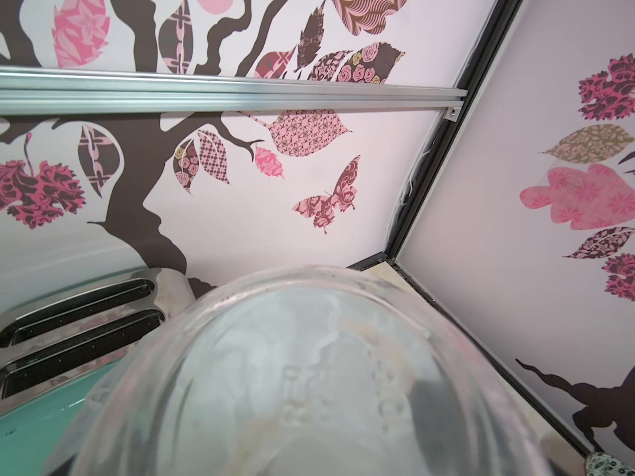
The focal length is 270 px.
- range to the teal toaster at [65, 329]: 28.2 cm.
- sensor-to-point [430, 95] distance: 50.0 cm.
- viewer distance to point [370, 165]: 60.1 cm.
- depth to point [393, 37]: 42.4 cm.
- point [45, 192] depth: 27.8 cm.
